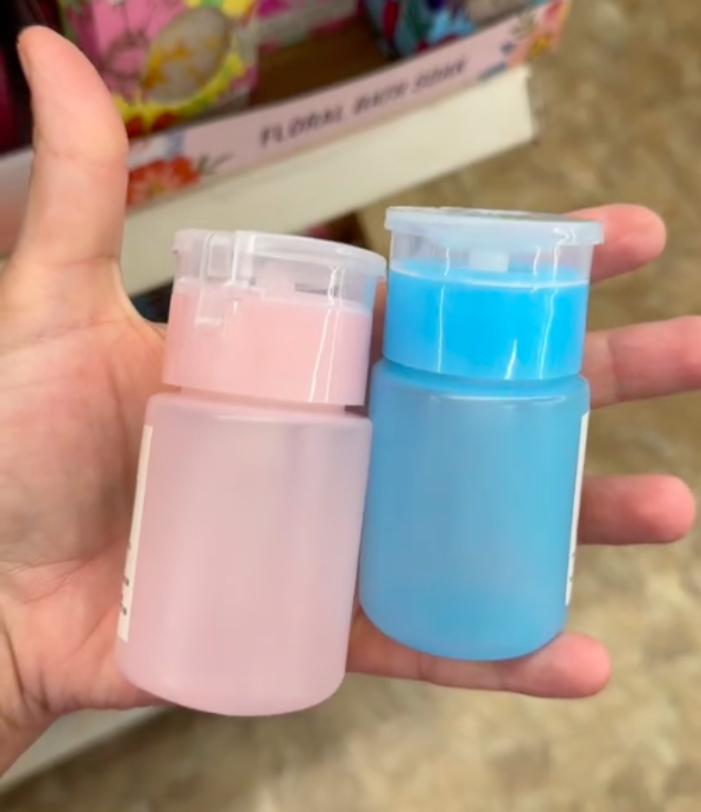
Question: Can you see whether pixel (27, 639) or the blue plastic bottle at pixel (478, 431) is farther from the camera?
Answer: pixel (27, 639)

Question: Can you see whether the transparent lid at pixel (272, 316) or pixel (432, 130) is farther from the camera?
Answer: pixel (432, 130)

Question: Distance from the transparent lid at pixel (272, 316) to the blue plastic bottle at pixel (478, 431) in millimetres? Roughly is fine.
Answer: 49

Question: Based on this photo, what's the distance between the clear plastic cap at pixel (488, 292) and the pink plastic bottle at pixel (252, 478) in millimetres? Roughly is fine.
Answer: 61

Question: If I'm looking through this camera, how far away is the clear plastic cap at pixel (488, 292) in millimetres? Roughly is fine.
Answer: 324

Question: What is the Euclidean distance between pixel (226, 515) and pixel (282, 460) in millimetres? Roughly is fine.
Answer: 16

